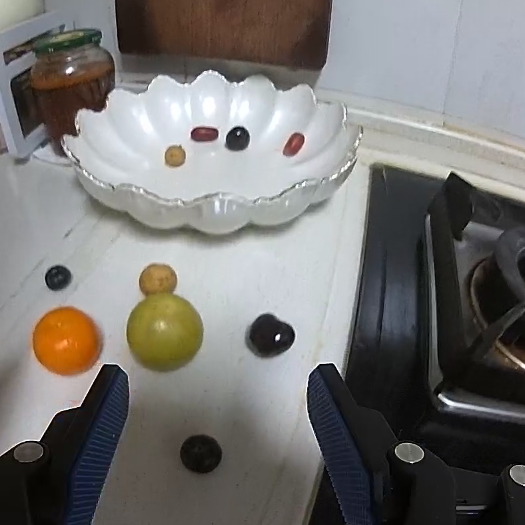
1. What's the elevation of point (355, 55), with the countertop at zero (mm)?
112 mm
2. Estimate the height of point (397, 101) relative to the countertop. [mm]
64 mm
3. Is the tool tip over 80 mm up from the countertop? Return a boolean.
True
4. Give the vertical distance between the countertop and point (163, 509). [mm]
0 mm
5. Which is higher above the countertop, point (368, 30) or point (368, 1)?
Point (368, 1)
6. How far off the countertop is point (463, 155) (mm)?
20 mm
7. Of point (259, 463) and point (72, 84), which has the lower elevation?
Point (259, 463)
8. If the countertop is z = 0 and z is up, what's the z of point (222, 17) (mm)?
148 mm
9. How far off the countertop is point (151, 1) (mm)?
170 mm
